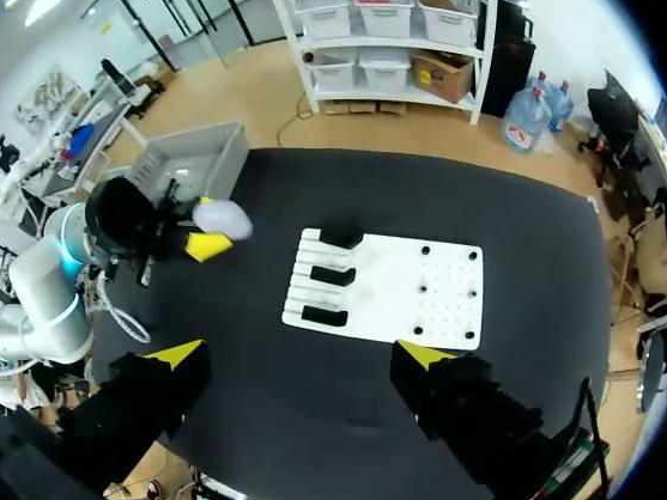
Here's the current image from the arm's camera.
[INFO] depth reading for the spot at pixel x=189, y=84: 242.8 centimetres.
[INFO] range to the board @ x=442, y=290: 34.4 centimetres.
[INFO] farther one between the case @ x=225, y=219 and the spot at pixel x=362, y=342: The spot at pixel x=362, y=342.
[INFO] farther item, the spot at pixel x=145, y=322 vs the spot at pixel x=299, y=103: The spot at pixel x=299, y=103.
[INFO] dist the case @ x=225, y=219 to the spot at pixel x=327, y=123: 162.9 centimetres.
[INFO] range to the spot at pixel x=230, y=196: 48.2 centimetres.
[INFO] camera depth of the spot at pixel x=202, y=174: 53.5 centimetres.
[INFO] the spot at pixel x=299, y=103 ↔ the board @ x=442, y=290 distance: 190.3 centimetres.
